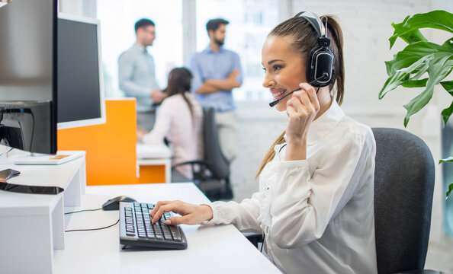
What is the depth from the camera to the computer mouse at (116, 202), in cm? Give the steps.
Opposite edges: (101, 209), (131, 197)
Physical size across the view ≈ 9.2 cm
Size in the image = √((131 − 101)² + (209 − 197)²) = 32 px
Focal length ≈ 410 px
Distance from the camera = focal length × physical size ÷ size in the image = 410 × 9.2 ÷ 32 = 117.9 cm
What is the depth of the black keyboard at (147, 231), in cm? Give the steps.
Opposite edges: (119, 237), (186, 237)
Physical size across the view ≈ 14.5 cm
Size in the image = 186 − 119 = 67 px
Distance from the camera = focal length × physical size ÷ size in the image = 410 × 14.5 ÷ 67 = 88.7 cm
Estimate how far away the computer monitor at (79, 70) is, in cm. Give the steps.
Opposite edges: (80, 16), (79, 127)
Physical size across the view ≈ 34.0 cm
Size in the image = √((80 − 79)² + (127 − 16)²) = 111 px
Distance from the camera = focal length × physical size ÷ size in the image = 410 × 34.0 ÷ 111 = 125.6 cm
